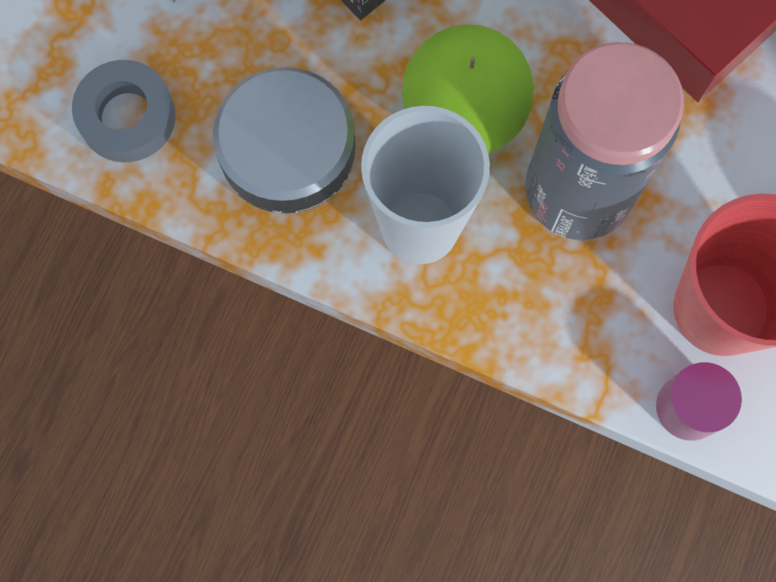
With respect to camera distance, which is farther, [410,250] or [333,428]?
[333,428]

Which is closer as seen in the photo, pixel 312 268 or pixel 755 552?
pixel 312 268

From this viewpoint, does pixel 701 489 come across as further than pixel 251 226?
Yes

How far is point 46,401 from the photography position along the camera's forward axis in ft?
4.564

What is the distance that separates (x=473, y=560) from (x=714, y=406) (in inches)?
27.73

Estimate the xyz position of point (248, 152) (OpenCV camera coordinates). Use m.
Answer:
(-0.083, -0.082, 0.731)

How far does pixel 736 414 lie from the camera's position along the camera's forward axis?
2.262 feet

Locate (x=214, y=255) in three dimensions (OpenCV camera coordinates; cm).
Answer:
(-10.6, -2.2, 75.4)

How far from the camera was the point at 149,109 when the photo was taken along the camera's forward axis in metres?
0.754

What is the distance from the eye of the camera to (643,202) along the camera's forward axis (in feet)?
2.494

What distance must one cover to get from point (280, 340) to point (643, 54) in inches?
33.17

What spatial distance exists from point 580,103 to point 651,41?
0.569 feet

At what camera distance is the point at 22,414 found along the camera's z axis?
1388 mm

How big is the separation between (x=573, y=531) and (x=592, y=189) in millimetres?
776

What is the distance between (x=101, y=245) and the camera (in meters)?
1.435

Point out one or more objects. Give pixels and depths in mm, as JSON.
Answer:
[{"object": "cylinder", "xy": [699, 402], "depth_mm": 691}, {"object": "can", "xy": [285, 139], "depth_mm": 733}]

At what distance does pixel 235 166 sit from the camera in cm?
72.9

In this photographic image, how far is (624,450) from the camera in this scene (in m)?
1.378
